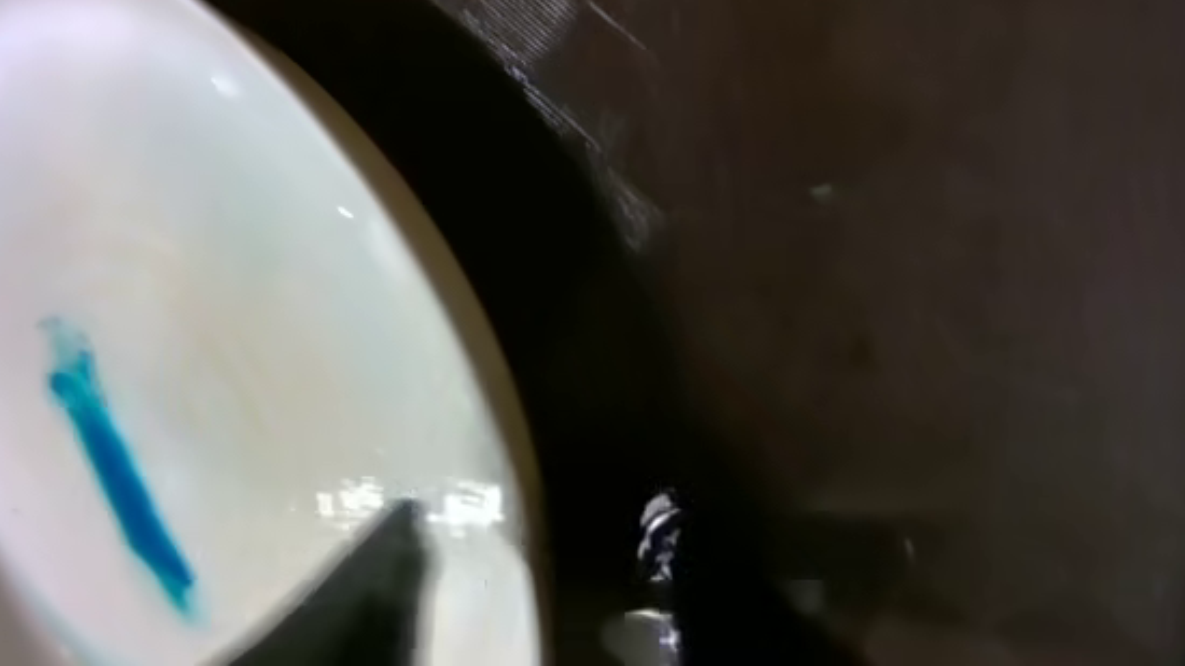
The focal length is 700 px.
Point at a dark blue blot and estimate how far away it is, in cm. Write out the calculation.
Position in the image: (74, 384)
Edges: (48, 319), (177, 606)
Size in pixels = √((177 - 48)² + (606 - 319)²) = 315 px
Actual size ≈ 6.6 cm
Distance = focal length · actual size / size in pixels = 700 · 6.6 / 315 = 14.7 cm
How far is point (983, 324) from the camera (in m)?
0.08
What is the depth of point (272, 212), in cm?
10.5
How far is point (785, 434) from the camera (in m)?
0.09
